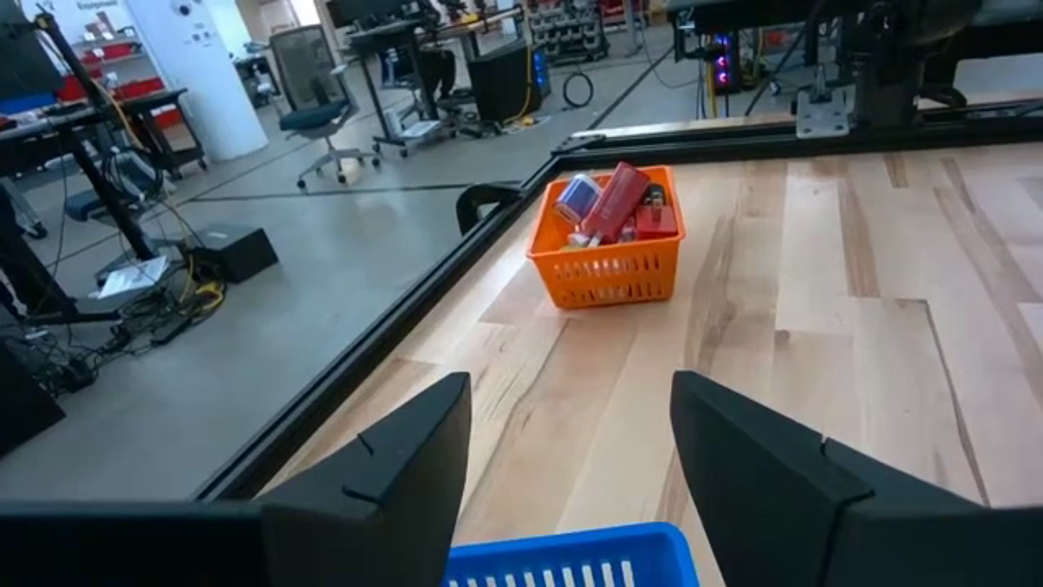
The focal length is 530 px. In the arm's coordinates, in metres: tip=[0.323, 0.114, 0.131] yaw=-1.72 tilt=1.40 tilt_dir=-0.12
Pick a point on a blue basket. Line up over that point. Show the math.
Blue basket: pixel (639, 553)
Spot straight below the gripper: below the image
Offset right in the image ≈ 0.008 m
Offset up in the image ≈ 0.029 m
Image right, in the arm's axes = (cos(yaw), sin(yaw)) = (cos(-1.72), sin(-1.72)) = (-0.149, -0.989)
Image up, in the arm's axes = (-sin(yaw), cos(yaw)) = (0.989, -0.149)
Move = offset right × image right + offset up × image up = 0.008 × (-0.149, -0.989) + 0.029 × (0.989, -0.149) = (0.027, -0.012) m
Target = tip + move = (0.323, 0.114) + (0.027, -0.012) = (0.350, 0.102) m
Distance to move = √(0.027² + (-0.012)²) = 0.030 m
Already lined up (within 0.02 m)? 0.030 ≥ 0.02, so no
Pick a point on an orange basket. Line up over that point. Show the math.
Orange basket: pixel (613, 274)
Spot straight below the gripper: below the image
Offset right in the image ≈ 0.029 m
Offset up in the image ≈ 0.258 m
Image right, in the arm's axes = (cos(yaw), sin(yaw)) = (cos(-1.72), sin(-1.72)) = (-0.149, -0.989)
Image up, in the arm's axes = (-sin(yaw), cos(yaw)) = (0.989, -0.149)
Move = offset right × image right + offset up × image up = 0.029 × (-0.149, -0.989) + 0.258 × (0.989, -0.149) = (0.251, -0.067) m
Target = tip + move = (0.323, 0.114) + (0.251, -0.067) = (0.574, 0.047) m
Distance to move = √(0.251² + (-0.067)²) = 0.260 m
Already lined up (within 0.02 m)? 0.260 ≥ 0.02, so no
